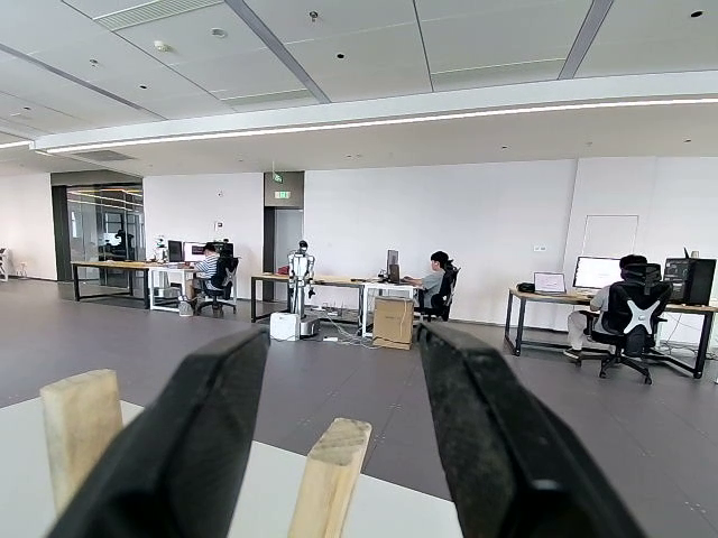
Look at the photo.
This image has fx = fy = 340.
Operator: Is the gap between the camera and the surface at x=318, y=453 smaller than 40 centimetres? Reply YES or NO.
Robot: YES.
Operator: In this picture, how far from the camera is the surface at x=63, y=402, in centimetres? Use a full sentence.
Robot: The distance between the lens and the surface at x=63, y=402 is 17.5 centimetres.
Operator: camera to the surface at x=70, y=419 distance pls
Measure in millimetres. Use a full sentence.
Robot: The distance between the lens and the surface at x=70, y=419 is 177 millimetres.
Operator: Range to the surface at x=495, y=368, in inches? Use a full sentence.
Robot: The camera is separated from the surface at x=495, y=368 by 2.7 inches.
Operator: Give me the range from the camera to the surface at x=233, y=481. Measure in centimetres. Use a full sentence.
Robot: The distance between the lens and the surface at x=233, y=481 is 7.5 centimetres.
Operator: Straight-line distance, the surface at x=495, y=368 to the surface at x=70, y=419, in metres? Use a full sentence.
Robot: In the real scene, the surface at x=495, y=368 and the surface at x=70, y=419 are separated by 0.213 metres, point to point.
